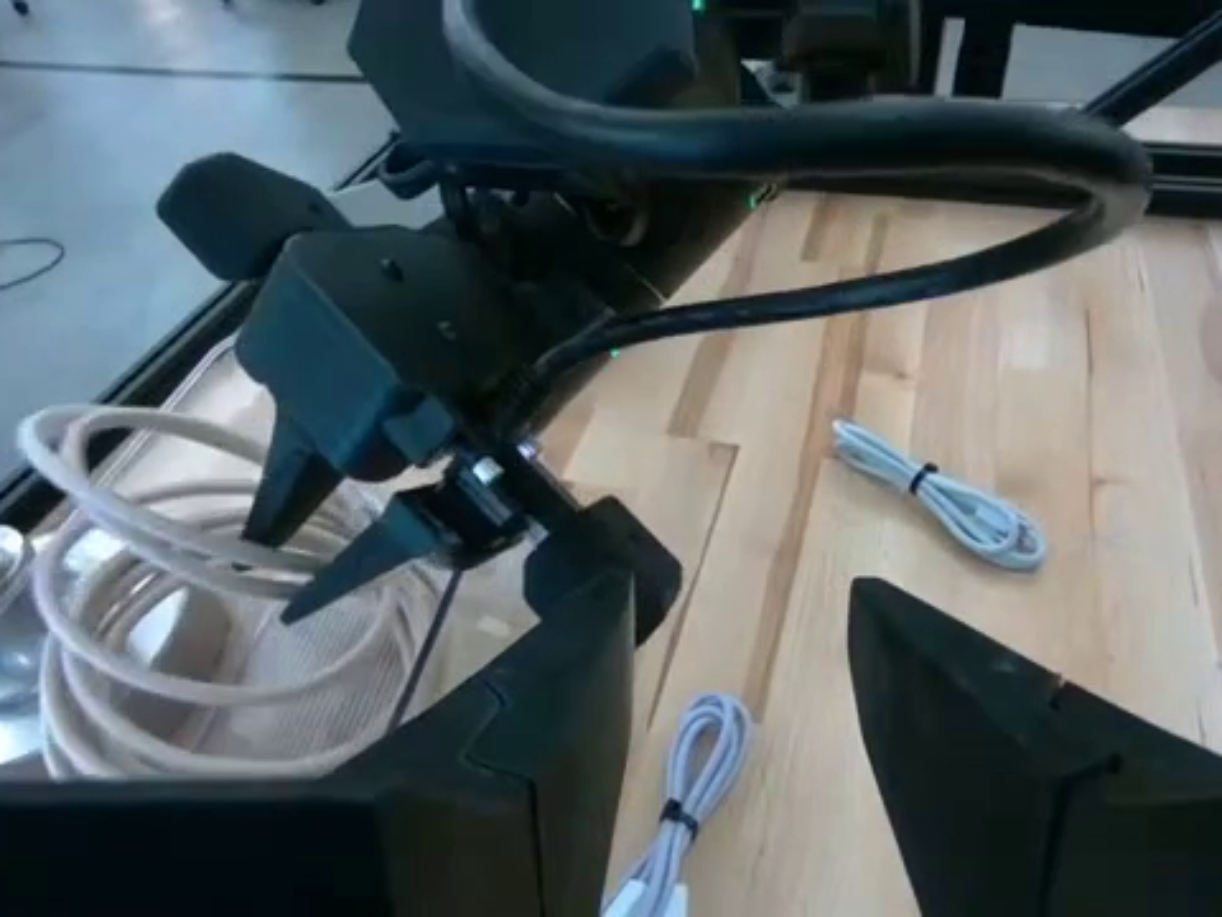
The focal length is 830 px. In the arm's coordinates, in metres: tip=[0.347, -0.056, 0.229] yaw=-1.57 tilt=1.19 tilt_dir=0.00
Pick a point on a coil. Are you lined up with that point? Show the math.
Coil: at (128, 587)
Going straight down, the gripper lands: below the image
Gap right in the image ≈ -0.245 m
Gap up in the image ≈ 0.158 m
Image right, in the arm's axes = (cos(yaw), sin(yaw)) = (cos(-1.57), sin(-1.57)) = (0.001, -1.000)
Image up, in the arm's axes = (-sin(yaw), cos(yaw)) = (1.000, 0.001)
Move = gap right × image right + gap up × image up = -0.245 × (0.001, -1.000) + 0.158 × (1.000, 0.001) = (0.158, 0.245) m
Target = tip + move = (0.347, -0.056) + (0.158, 0.245) = (0.505, 0.189) m
Length of the move = √(0.158² + 0.245²) = 0.292 m
Lined up (within 0.02 m)? 0.292 ≥ 0.02, so no
